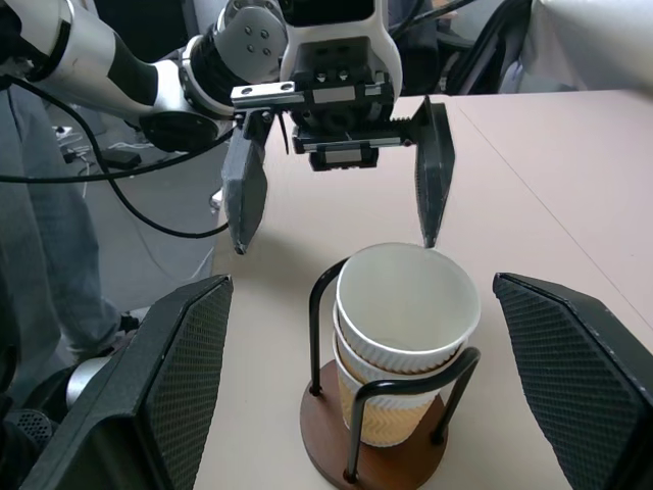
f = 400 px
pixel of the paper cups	(406, 298)
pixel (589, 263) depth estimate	0.394m.
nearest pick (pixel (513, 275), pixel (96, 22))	Pixel (513, 275).
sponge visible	No.
